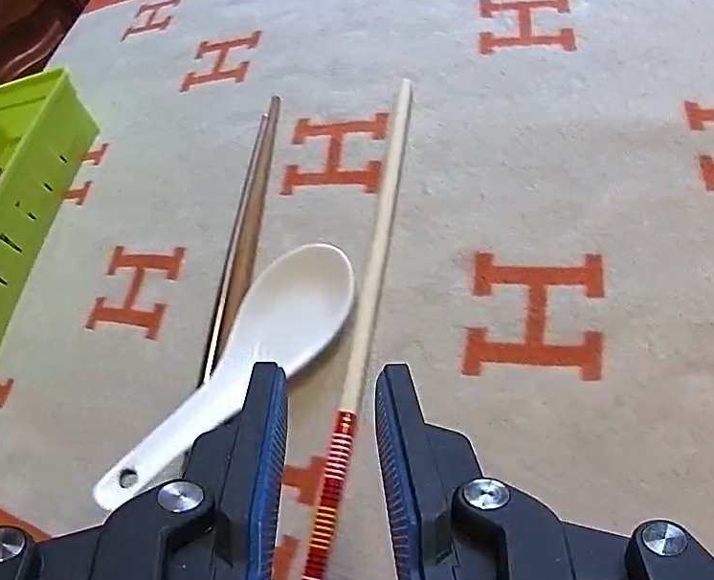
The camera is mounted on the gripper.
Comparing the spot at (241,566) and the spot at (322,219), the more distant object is the spot at (322,219).
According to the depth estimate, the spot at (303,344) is 21.0 cm from the camera.
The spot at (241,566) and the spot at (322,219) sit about 18.0 cm from each other.
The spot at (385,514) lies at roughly 17.7 cm from the camera.
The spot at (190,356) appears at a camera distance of 23.0 cm.
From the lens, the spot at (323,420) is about 19.9 cm away.
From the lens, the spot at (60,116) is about 29.9 cm away.
